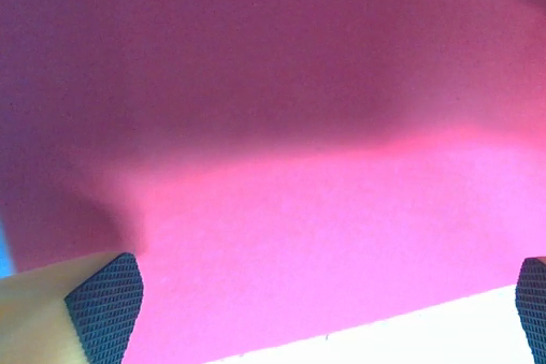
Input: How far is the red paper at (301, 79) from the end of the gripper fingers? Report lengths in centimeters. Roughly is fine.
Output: Estimated at 4 centimetres.
